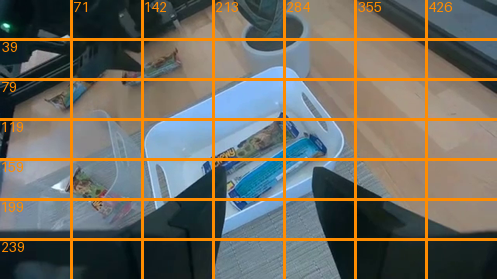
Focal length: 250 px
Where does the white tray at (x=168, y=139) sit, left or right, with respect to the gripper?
left

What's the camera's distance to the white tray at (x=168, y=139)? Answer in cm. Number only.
32.0

